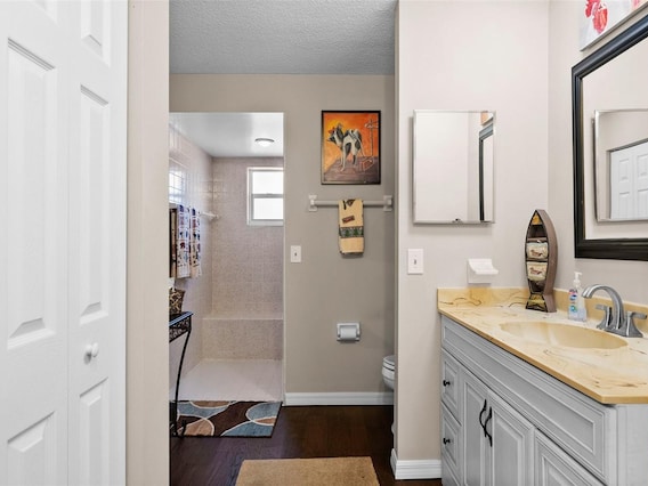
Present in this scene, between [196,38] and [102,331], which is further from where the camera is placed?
[196,38]

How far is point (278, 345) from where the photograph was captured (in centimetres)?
448

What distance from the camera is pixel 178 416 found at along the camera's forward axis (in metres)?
2.85

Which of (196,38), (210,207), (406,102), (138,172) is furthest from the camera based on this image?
(210,207)

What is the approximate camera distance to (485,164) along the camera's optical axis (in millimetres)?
2108

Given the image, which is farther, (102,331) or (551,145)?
(551,145)

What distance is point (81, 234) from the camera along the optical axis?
1060 millimetres

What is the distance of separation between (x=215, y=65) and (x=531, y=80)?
6.80 ft

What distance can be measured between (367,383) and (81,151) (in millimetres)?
2634

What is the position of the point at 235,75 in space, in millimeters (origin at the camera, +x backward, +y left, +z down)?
(-3092, 661, -1250)

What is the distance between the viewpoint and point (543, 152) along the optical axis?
211cm

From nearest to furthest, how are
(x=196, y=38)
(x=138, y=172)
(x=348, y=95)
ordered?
(x=138, y=172), (x=196, y=38), (x=348, y=95)

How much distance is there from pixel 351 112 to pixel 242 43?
91cm

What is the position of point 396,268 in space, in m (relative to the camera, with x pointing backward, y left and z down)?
(-2.18, -0.38, 0.14)

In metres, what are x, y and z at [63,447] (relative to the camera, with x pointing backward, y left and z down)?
(-1.00, 0.63, 0.49)

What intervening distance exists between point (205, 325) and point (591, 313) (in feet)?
12.0

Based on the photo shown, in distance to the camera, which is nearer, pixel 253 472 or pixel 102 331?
pixel 102 331

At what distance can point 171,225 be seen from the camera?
316 centimetres

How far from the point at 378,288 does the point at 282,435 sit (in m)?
1.23

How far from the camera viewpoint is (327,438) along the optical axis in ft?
8.44

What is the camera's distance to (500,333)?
4.89 ft

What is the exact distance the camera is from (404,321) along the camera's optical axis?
6.98 feet

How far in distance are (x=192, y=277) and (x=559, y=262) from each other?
287cm
